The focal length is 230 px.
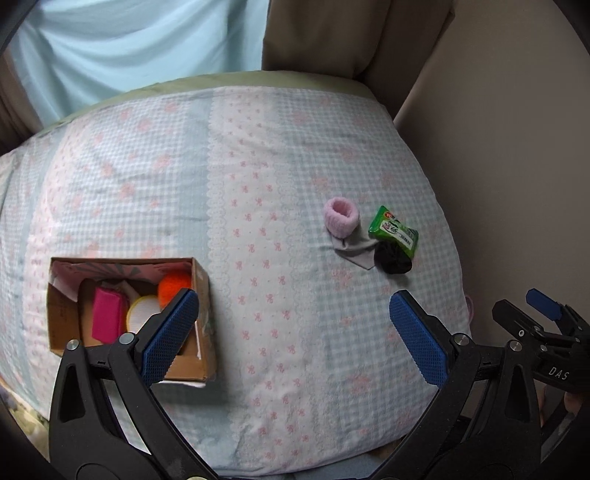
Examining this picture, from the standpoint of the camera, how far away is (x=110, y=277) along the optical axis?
0.31 m

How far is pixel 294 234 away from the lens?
422 millimetres

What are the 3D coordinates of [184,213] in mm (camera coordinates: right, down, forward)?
(-215, -23, 404)

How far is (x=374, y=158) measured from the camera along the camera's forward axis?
0.53 meters

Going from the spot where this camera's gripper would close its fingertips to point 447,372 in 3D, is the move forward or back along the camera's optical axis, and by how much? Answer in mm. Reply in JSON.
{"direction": "back", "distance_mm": 77}

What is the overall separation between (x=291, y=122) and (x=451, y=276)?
53.9 centimetres

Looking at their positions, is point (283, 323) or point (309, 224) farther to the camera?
point (309, 224)

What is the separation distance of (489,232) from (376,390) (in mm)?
511

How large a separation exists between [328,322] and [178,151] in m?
0.48

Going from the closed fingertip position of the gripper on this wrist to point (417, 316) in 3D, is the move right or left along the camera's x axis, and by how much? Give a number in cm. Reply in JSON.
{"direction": "right", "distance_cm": 5.3}

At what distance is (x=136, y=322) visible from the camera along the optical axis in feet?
0.94

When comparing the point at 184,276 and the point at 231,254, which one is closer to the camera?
the point at 184,276

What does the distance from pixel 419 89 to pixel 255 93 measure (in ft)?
1.95

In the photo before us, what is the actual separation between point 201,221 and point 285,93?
434 millimetres

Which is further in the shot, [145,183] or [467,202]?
[467,202]

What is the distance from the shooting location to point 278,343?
339mm

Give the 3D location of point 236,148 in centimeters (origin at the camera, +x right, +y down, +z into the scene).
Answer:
(-13.2, -17.3, 47.6)

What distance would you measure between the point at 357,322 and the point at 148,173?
0.53 metres

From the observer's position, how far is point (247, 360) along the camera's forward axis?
12.55 inches

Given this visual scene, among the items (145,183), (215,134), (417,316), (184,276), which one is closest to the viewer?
(417,316)

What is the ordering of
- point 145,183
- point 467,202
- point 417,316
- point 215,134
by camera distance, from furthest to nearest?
point 467,202
point 215,134
point 145,183
point 417,316

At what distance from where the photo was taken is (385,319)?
373mm

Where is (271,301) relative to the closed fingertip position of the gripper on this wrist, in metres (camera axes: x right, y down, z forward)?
(-0.041, 0.092, 0.237)

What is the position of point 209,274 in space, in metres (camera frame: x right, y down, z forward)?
(-0.150, 0.084, 0.371)

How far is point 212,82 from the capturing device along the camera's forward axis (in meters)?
0.57

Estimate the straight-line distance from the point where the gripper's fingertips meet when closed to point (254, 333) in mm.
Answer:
262

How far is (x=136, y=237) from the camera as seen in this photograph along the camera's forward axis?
368 millimetres
